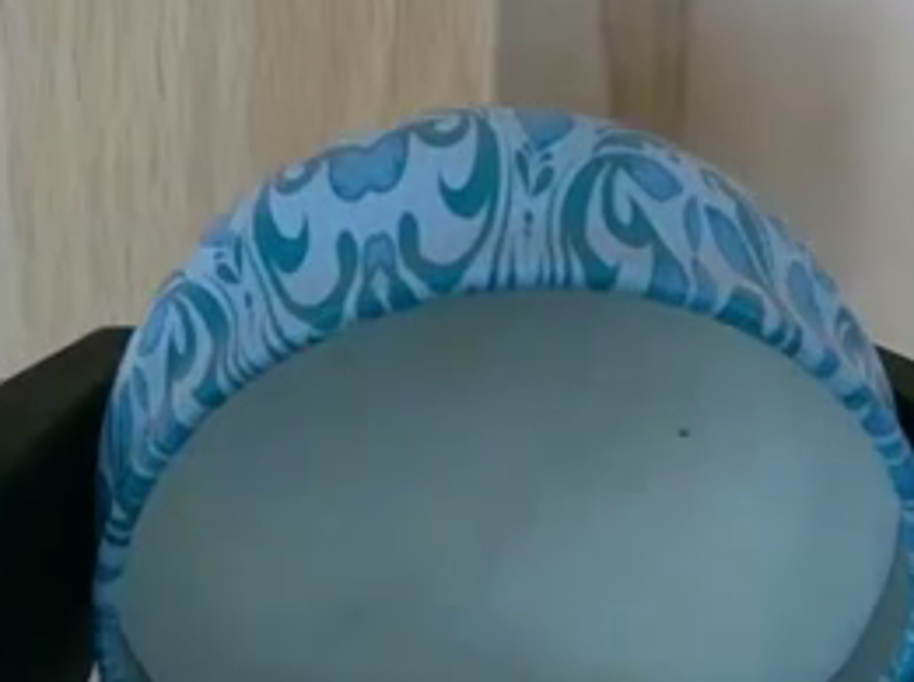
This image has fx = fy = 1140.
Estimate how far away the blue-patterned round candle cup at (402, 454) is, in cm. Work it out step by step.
Real size ≈ 5.5 cm
Edge pixels: (103, 454), (912, 454)
Size in pixels = 912 - 103 = 809 px
Distance = focal length * real size / size in pixels = 1140 * 5.5 / 809 = 7.8 cm
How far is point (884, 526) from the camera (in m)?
0.08
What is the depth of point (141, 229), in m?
0.13
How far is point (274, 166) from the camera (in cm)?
13.1
